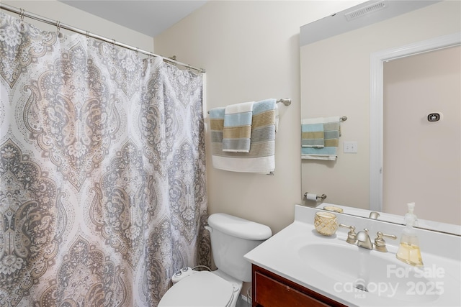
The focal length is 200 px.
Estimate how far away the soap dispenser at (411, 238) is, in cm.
81.7
